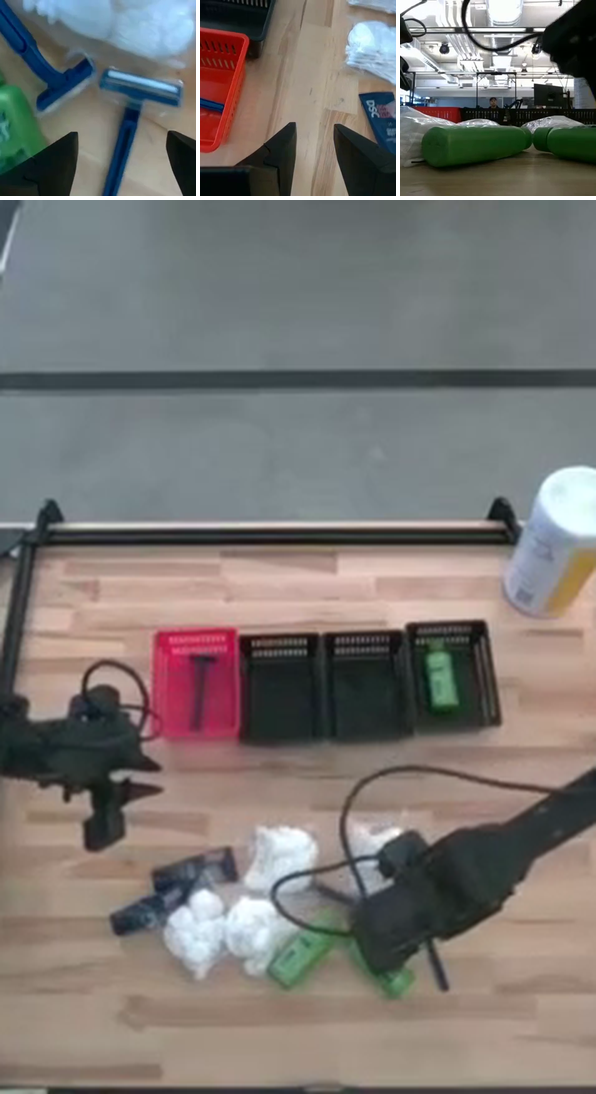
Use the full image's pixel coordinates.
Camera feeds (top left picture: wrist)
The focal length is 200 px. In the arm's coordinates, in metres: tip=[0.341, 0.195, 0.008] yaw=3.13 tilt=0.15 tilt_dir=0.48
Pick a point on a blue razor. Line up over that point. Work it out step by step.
Blue razor: at (126, 121)
Where the gripper would land: (128, 130)
Error right in the image ~ -0.001 m
Error up in the image ~ 0.006 m
Image right, in the arm's axes = (cos(yaw), sin(yaw)) = (cos(3.13), sin(3.13)) = (-1.000, 0.012)
Image up, in the arm's axes = (-sin(yaw), cos(yaw)) = (-0.012, -1.000)
Move = error right * image right + error up * image up = -0.001 * (-1.000, 0.012) + 0.006 * (-0.012, -1.000) = (0.001, -0.006) m
Goal = tip + move = (0.341, 0.195) + (0.001, -0.006) = (0.342, 0.189) m
Length of the move = sqrt(0.001**2 + (-0.006)**2) = 0.006 m
Lined up before the move (within 0.02 m)? 0.006 < 0.02, so yes
